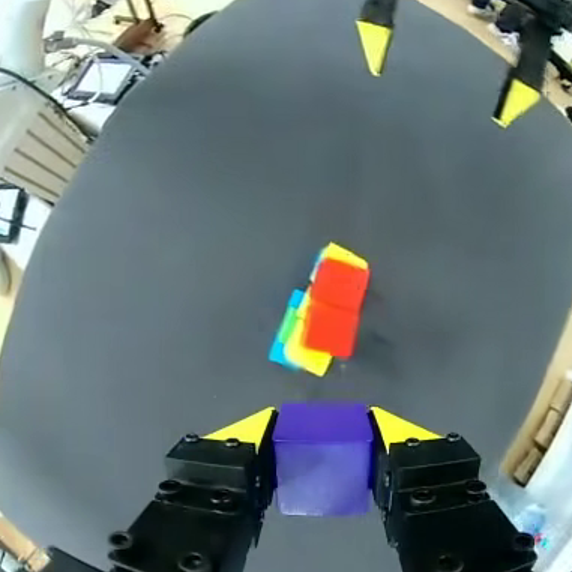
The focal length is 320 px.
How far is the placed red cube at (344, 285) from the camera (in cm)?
21.3
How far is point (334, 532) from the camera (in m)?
0.32
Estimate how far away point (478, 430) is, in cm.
35.2
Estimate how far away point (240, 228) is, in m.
0.31
